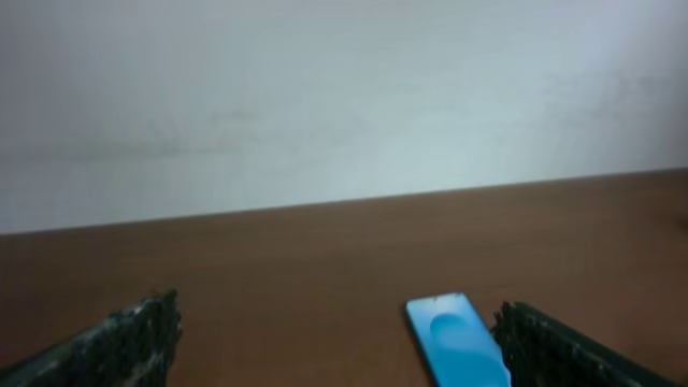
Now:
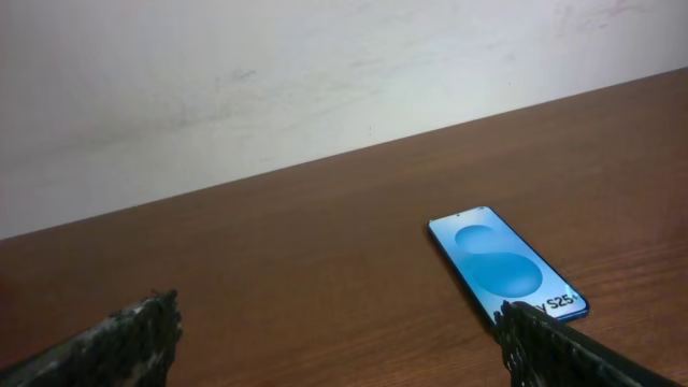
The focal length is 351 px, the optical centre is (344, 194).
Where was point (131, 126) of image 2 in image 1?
[119, 145]
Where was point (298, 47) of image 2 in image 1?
[302, 97]
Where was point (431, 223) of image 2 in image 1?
[409, 303]
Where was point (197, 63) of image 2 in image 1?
[199, 96]
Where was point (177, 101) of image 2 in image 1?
[172, 129]
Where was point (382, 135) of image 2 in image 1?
[370, 191]
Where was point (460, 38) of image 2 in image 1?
[458, 113]
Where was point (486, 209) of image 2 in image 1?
[462, 296]
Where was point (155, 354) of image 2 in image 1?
on the gripper
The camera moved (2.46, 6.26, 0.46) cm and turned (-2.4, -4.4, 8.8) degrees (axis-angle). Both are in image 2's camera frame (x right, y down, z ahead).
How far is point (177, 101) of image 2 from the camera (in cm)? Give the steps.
Same point in image 1: (172, 129)
Lens distortion: small
Without the rotation = (172, 129) rotated by (2.4, 4.4, -8.8) degrees = (194, 141)
Shift in y = 141 − 101 = 40 px
Pixels from centre = 141 − 194 = -53 px
Depth = (focal length × move down − pixels from centre × move ahead) ÷ shift = (351 × 6.26 − (-53) × 0.46) ÷ 40 = (2197.26 − (-24.38)) ÷ 40 = 2221.64 ÷ 40 = 55.5 cm
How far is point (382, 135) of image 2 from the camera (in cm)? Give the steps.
Same point in image 1: (370, 191)
Lens distortion: small
Without the rotation = (370, 191) rotated by (2.4, 4.4, -8.8) degrees = (395, 170)
Shift in y = 170 − 135 = 35 px
Pixels from centre = 170 − 194 = -24 px
Depth = (focal length × move down − pixels from centre × move ahead) ÷ shift = (351 × 6.26 − (-24) × 0.46) ÷ 35 = (2197.26 − (-11.04)) ÷ 35 = 2208.3 ÷ 35 = 63.1 cm
